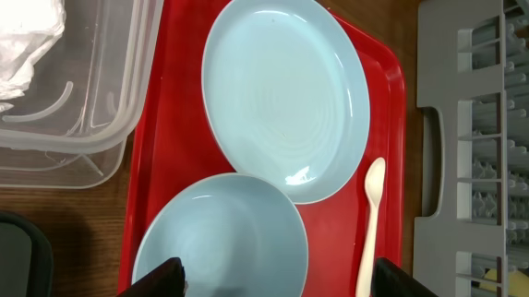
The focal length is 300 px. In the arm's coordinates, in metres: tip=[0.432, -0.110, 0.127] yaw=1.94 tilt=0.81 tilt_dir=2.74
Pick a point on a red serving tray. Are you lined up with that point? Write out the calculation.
Red serving tray: at (179, 157)
Where the gripper would land, going straight down: (165, 229)
Error right in the image ≈ 0.010 m
Error up in the image ≈ 0.050 m
Image right, in the arm's axes = (cos(yaw), sin(yaw)) = (cos(1.94), sin(1.94)) = (-0.361, 0.933)
Image up, in the arm's axes = (-sin(yaw), cos(yaw)) = (-0.933, -0.361)
Move = error right × image right + error up × image up = 0.010 × (-0.361, 0.933) + 0.050 × (-0.933, -0.361) = (-0.050, -0.009) m
Target = tip + move = (0.432, -0.110) + (-0.050, -0.009) = (0.382, -0.119) m
Distance to move = √((-0.050)² + (-0.009)²) = 0.051 m
Lined up (within 0.02 m)? 0.051 ≥ 0.02, so no
